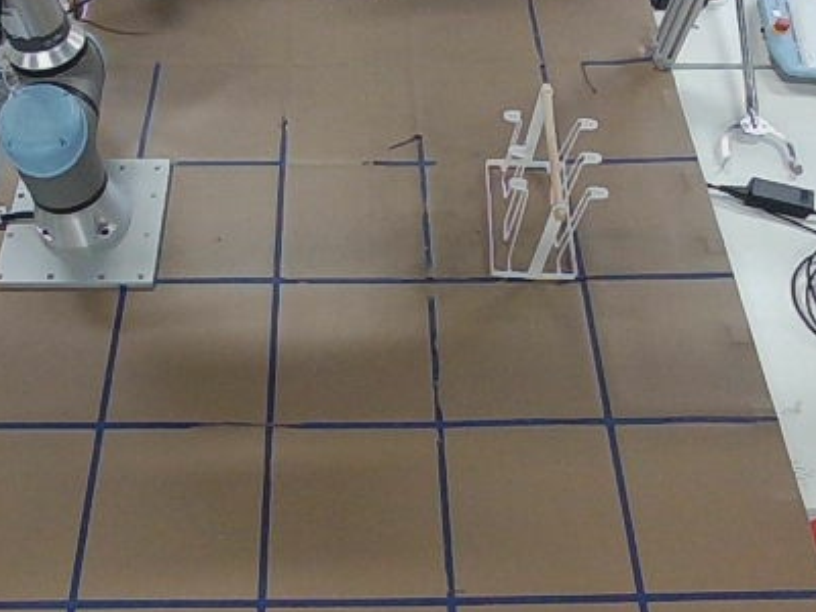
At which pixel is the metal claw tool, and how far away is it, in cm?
(751, 125), 140.9 cm
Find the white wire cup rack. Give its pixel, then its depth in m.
(533, 213), 1.234 m
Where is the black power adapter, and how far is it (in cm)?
(768, 192), 133.6 cm
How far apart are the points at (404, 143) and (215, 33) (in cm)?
45.8
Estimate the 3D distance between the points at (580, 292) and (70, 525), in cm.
80.9
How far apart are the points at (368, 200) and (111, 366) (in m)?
0.490
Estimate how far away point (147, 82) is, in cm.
139.6
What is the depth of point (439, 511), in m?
1.002
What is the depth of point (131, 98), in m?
1.379
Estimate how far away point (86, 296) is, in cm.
117.1
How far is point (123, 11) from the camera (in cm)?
147.3
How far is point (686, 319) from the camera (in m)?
1.141
